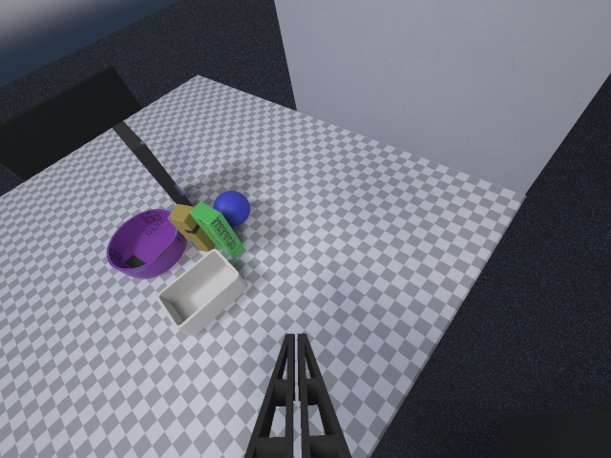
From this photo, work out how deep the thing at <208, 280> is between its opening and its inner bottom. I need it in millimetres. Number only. 24
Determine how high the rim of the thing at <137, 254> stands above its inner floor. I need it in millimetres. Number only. 21
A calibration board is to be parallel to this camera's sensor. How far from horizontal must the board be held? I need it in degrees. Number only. 36
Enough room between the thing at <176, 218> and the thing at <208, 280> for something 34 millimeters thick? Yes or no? no
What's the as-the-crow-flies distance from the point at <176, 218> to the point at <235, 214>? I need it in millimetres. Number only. 61
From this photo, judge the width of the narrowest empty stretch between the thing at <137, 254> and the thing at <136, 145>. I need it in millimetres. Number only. 11
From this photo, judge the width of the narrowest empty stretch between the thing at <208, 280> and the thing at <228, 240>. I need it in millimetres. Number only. 8
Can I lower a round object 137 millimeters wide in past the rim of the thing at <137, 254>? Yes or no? no
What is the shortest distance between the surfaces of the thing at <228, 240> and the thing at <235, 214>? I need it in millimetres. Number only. 6
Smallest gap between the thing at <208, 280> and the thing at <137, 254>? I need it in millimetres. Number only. 39
